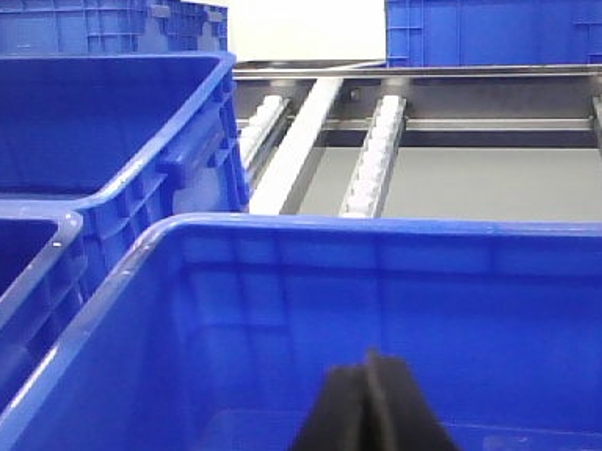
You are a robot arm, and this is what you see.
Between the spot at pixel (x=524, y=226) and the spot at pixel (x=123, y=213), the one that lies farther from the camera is the spot at pixel (x=123, y=213).
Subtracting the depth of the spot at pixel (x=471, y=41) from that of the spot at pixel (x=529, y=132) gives -336 millimeters.
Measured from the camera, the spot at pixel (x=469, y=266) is 463 millimeters away.
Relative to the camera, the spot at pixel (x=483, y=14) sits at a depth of 1402 millimeters.
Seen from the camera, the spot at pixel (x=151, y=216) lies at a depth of 597 millimeters.
